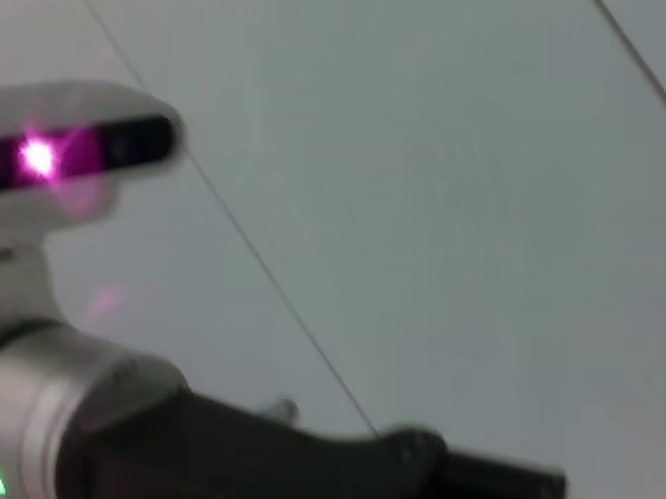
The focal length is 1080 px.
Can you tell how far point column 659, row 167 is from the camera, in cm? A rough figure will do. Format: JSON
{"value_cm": 52}

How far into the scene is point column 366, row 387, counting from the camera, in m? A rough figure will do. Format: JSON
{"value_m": 0.78}

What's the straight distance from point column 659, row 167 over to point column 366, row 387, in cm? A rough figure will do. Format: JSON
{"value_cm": 32}

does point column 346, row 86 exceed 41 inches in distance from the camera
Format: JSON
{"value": false}

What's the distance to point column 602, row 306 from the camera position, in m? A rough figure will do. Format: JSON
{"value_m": 0.58}

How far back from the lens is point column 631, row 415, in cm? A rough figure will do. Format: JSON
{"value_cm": 60}

